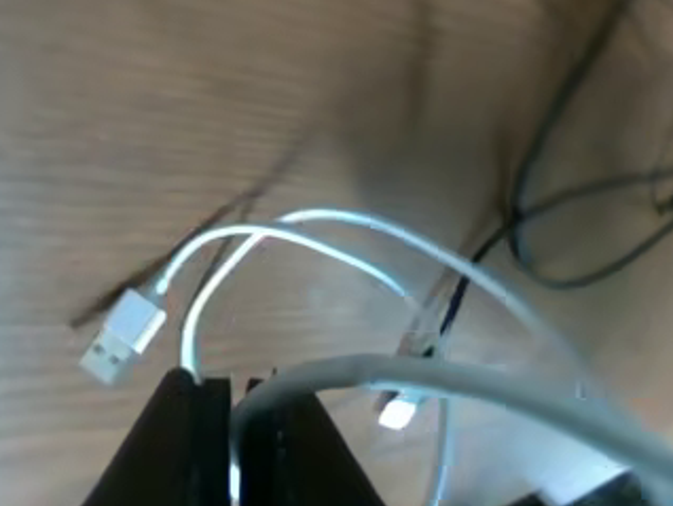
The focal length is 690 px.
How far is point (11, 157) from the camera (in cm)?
16.0
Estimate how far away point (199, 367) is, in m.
0.241
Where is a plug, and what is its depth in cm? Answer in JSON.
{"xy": [134, 320], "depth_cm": 20.9}
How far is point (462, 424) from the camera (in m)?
0.429
